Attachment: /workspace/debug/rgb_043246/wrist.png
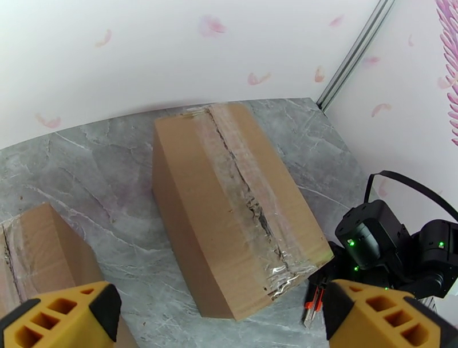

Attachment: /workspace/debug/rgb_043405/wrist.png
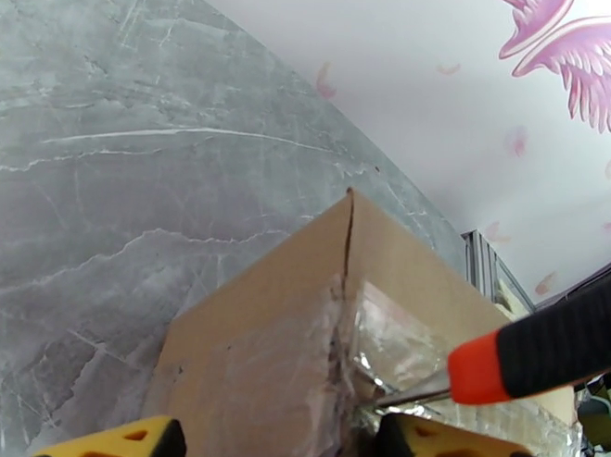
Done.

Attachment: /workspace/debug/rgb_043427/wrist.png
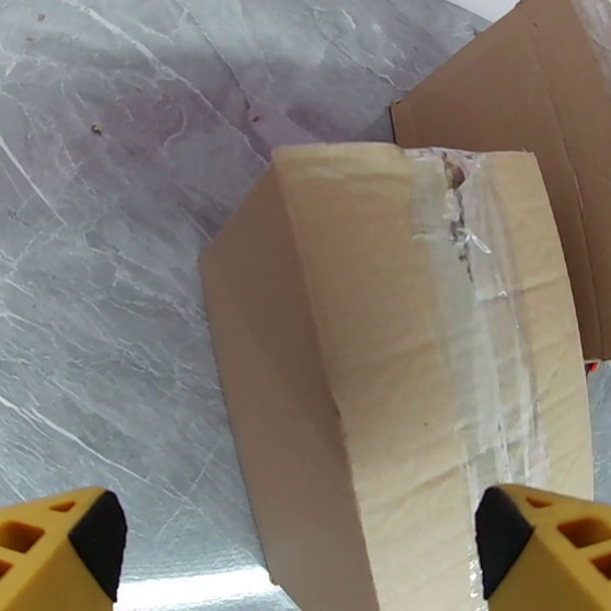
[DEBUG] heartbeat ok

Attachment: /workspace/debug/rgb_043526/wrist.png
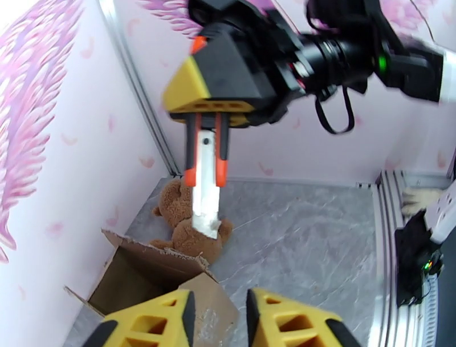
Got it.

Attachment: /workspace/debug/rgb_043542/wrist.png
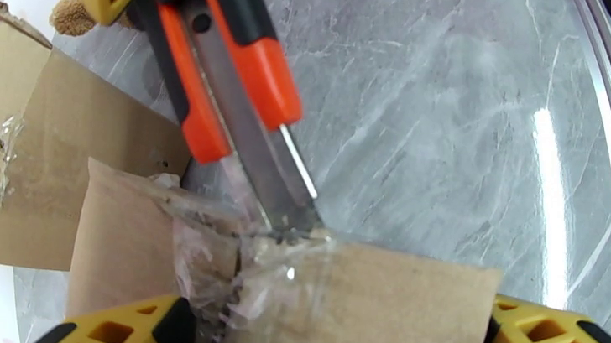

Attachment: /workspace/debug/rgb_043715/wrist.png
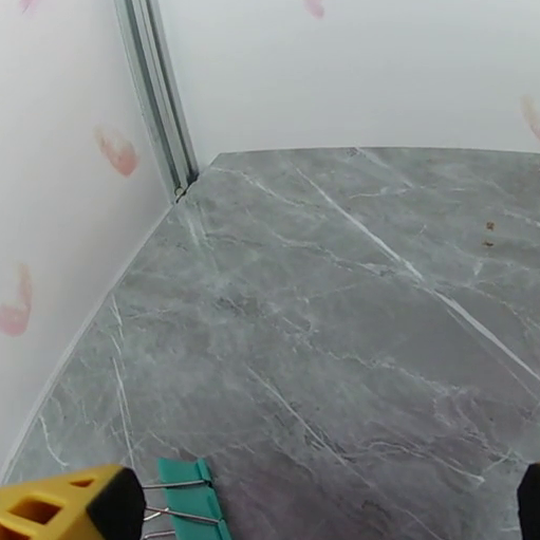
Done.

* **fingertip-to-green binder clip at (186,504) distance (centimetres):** 12.2
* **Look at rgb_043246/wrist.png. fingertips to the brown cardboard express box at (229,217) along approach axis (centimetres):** 12.7
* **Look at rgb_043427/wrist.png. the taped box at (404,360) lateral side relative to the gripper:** right
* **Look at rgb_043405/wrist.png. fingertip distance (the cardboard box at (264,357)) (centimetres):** 2.6
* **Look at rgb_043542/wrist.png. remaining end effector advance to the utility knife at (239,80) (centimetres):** 2.0
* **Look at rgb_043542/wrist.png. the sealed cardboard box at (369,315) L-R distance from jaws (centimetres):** 0.6 right
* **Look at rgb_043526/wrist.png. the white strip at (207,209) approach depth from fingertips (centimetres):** 8.5
